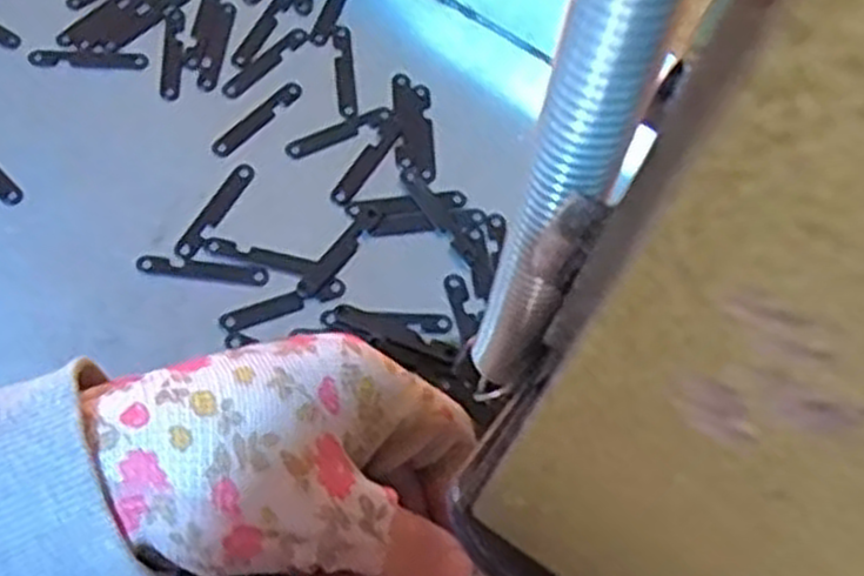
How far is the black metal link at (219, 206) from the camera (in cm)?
38.7
